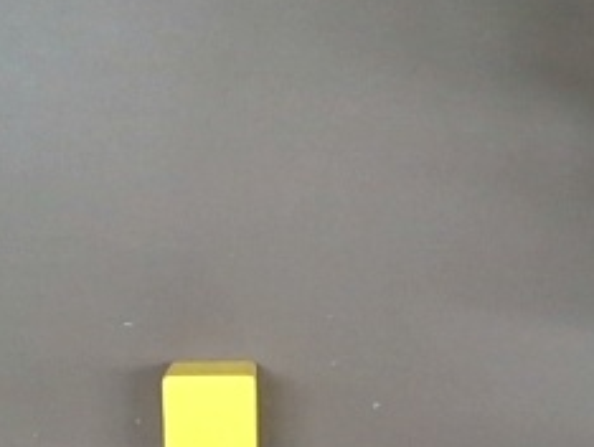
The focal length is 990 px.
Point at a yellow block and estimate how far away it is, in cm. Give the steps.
Pixel: (211, 417)
Endpoints: (161, 415), (260, 415)
Apparent size = 260 - 161 = 99 px
Real size ~ 5.2 cm
Distance from the camera = focal length * real size / apparent size = 990 * 5.2 / 99 = 52.0 cm
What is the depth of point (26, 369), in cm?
57.1
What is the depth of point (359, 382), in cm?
57.2
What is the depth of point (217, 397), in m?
0.52
